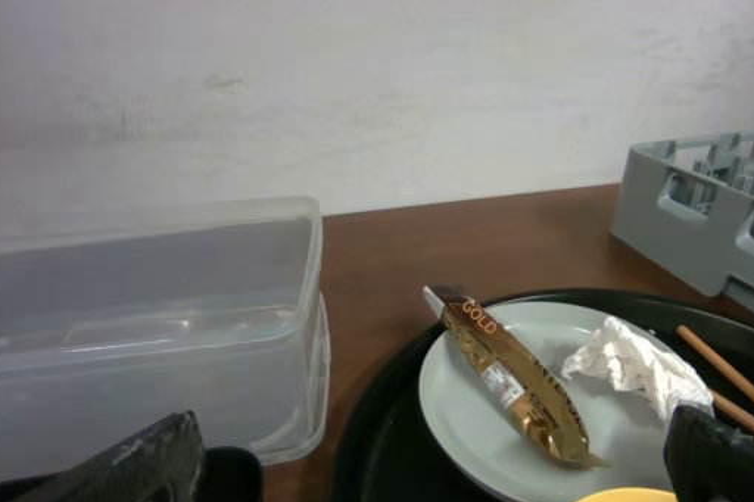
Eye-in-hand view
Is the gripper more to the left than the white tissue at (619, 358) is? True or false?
true
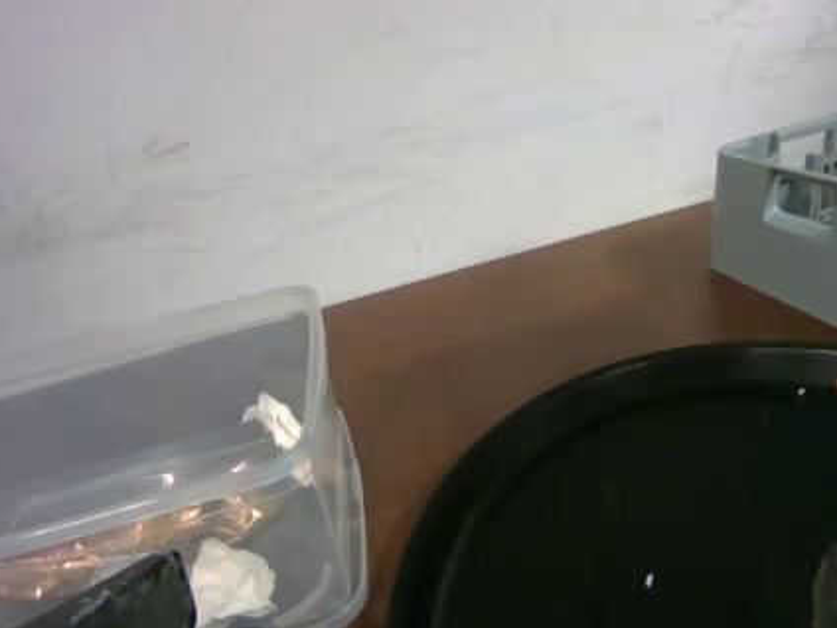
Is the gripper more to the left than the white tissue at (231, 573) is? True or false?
false
